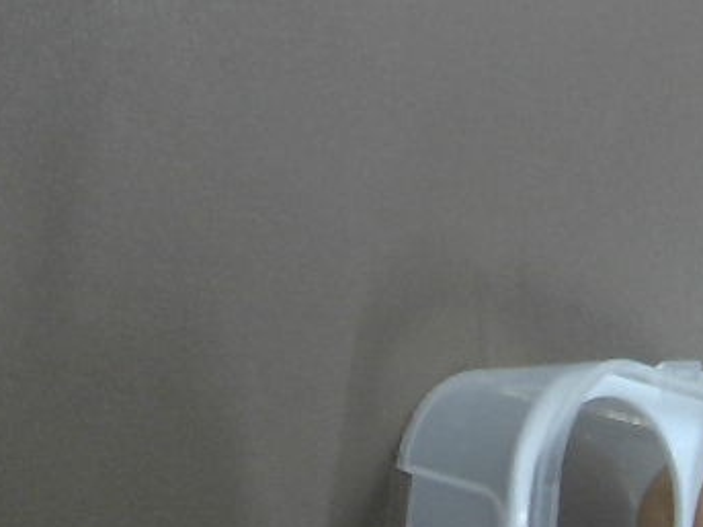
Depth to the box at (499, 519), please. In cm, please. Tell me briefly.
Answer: Approximately 16.0 cm.
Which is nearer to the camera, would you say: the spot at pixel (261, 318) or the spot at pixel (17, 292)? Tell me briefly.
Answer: Closer: the spot at pixel (17, 292)
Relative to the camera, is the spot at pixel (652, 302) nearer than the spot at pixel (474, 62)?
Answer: no
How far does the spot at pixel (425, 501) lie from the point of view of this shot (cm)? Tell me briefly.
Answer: Roughly 17.6 cm from the viewpoint.
